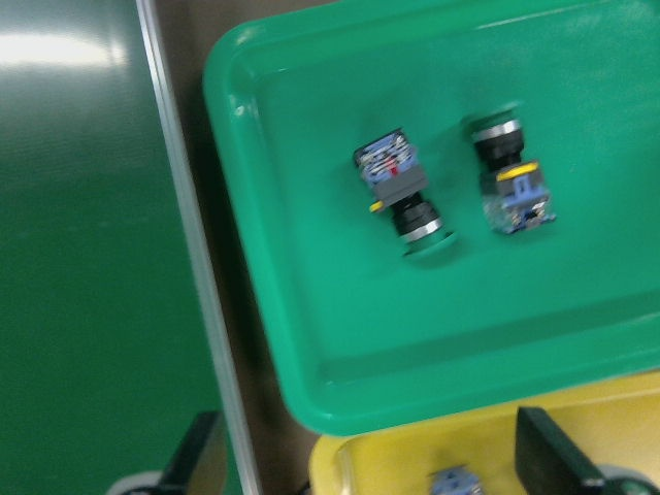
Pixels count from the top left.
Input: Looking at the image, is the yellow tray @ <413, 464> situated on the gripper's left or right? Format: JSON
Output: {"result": "right"}
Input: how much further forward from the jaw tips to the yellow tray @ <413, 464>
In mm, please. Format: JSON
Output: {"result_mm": 172}
